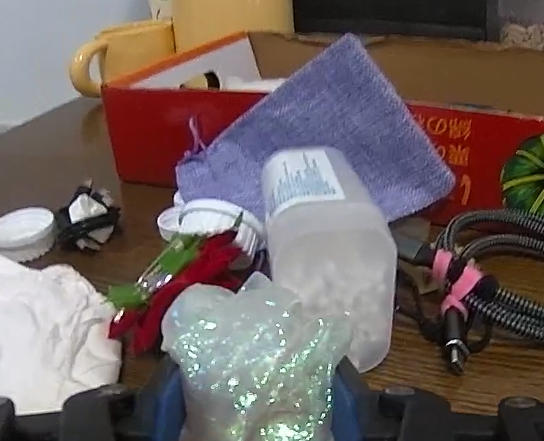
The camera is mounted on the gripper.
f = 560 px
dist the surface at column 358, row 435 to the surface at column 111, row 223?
approx 24.0 centimetres
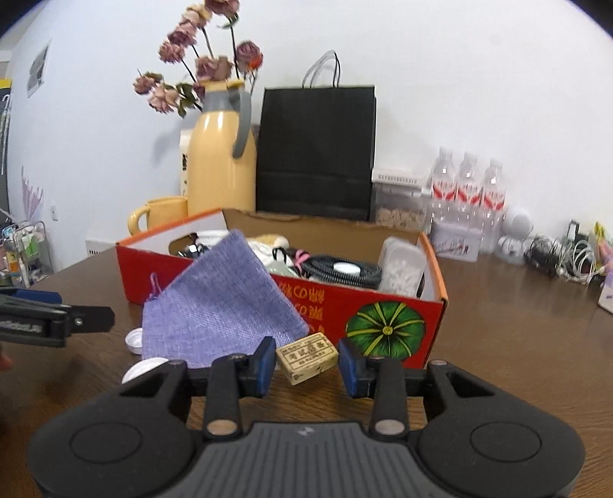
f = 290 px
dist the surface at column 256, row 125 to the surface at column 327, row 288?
approx 53.7 centimetres
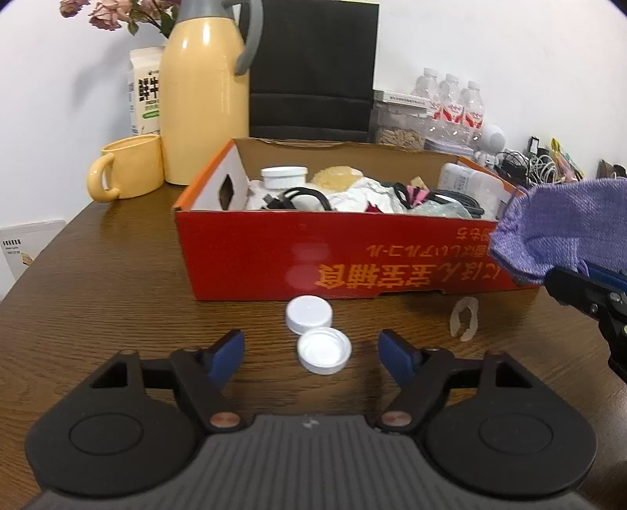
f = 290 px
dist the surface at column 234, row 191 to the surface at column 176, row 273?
approx 11.5 centimetres
